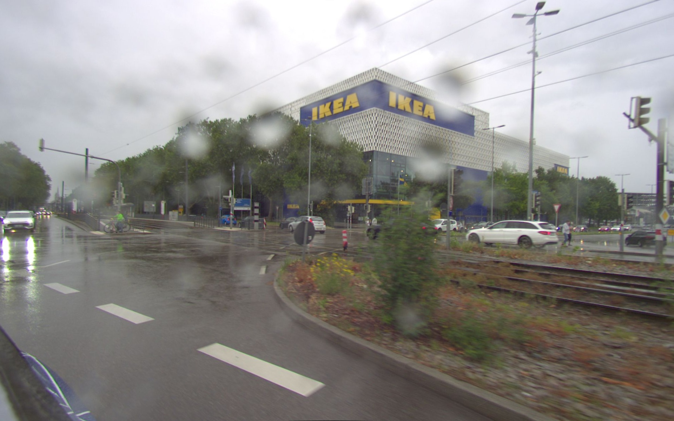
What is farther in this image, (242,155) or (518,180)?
(518,180)

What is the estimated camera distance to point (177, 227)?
133 ft

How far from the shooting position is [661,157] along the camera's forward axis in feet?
53.4

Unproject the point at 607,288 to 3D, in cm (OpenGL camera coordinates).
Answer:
(596, -167, -758)

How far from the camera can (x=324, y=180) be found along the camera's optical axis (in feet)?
172

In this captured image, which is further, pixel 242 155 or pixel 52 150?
pixel 242 155

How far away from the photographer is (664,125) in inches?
637

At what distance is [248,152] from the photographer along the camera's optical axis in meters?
64.6

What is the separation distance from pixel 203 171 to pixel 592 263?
61.9 metres

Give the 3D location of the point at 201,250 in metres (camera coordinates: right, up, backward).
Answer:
(-5.51, -1.71, -14.80)

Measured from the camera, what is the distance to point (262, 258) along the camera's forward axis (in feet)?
38.8

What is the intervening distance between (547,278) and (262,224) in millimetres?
27205

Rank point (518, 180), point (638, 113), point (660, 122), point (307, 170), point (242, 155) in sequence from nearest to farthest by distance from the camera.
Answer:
point (638, 113)
point (660, 122)
point (307, 170)
point (242, 155)
point (518, 180)

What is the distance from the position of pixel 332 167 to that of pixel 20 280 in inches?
1817

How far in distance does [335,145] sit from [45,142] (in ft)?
121

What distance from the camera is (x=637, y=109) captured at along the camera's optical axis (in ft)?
44.1

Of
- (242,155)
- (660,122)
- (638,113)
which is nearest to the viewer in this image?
(638,113)

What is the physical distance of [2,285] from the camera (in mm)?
7525

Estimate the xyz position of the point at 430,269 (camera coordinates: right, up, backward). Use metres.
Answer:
(2.66, -1.59, -9.45)

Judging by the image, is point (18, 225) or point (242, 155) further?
point (242, 155)

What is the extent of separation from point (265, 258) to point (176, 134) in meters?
66.1

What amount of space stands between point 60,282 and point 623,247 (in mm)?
25672

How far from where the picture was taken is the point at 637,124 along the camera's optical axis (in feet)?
43.8
